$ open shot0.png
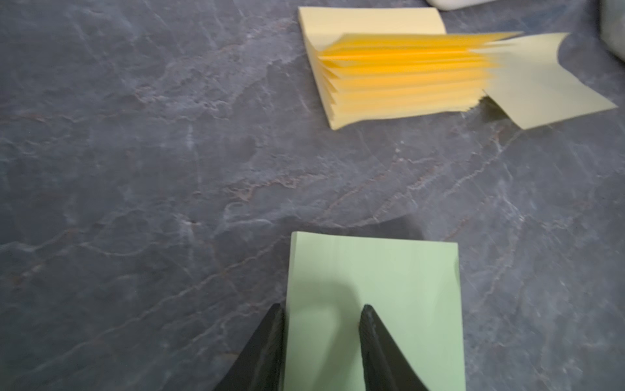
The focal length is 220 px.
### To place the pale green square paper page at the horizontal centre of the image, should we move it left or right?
left

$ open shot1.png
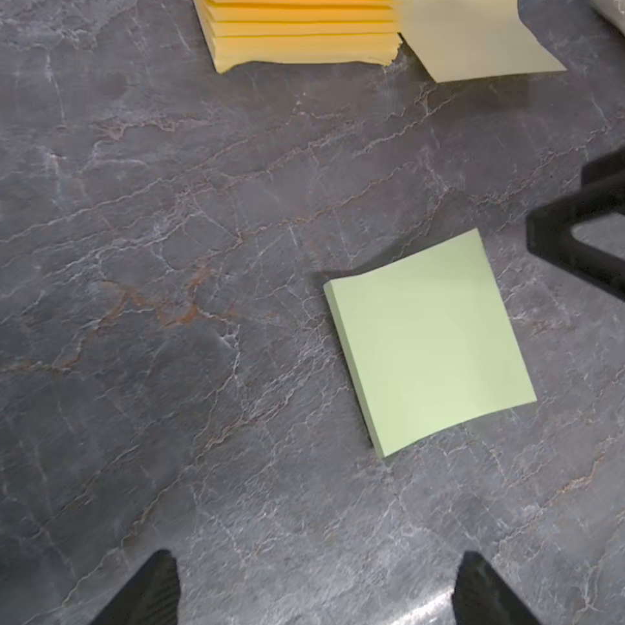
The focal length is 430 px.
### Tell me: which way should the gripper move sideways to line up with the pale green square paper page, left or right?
right

